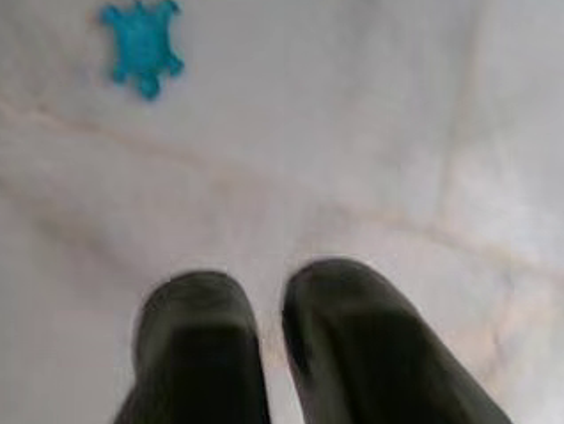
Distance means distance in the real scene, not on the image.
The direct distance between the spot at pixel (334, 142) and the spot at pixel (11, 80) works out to 30.1 cm.
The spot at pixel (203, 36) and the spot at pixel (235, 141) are 10.1 cm apart.
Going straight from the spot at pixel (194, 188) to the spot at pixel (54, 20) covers 20.3 cm.
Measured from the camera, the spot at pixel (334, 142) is 67.4 cm away.
